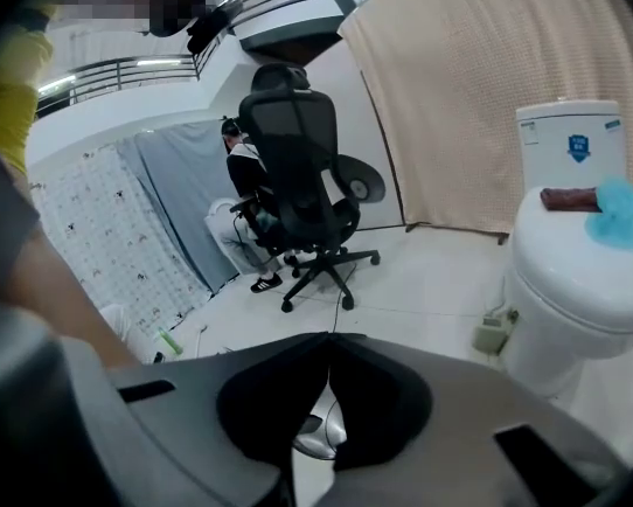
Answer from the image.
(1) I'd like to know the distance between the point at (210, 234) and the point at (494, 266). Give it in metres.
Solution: 2.20 metres
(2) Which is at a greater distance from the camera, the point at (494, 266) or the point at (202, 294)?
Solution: the point at (202, 294)
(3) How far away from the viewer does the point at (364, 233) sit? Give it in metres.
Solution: 1.59 metres
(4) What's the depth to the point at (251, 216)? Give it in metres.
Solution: 0.83 metres
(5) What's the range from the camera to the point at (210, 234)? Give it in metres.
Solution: 1.64 metres
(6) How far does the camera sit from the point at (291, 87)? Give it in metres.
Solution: 0.52 metres
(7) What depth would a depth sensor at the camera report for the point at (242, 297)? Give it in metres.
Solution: 1.39 metres
